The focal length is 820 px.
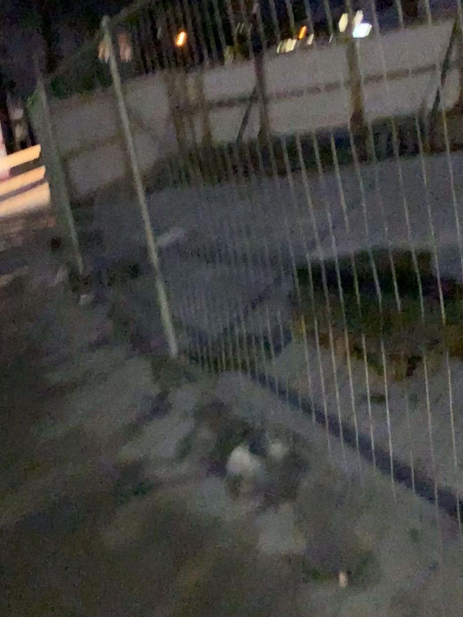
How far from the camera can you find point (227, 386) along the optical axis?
3.75 m

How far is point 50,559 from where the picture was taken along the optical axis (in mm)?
3049

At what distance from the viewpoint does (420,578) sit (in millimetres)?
2450

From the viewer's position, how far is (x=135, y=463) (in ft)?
12.6

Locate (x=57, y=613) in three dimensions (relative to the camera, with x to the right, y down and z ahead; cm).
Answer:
(-57, 101, 267)

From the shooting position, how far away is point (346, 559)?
2.66m

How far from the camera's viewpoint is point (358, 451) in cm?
264

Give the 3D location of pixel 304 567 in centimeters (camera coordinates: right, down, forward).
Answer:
(24, 85, 267)

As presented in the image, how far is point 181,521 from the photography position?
3159 millimetres

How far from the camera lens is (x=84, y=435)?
14.1ft

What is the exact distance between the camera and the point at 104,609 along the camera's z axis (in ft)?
8.66
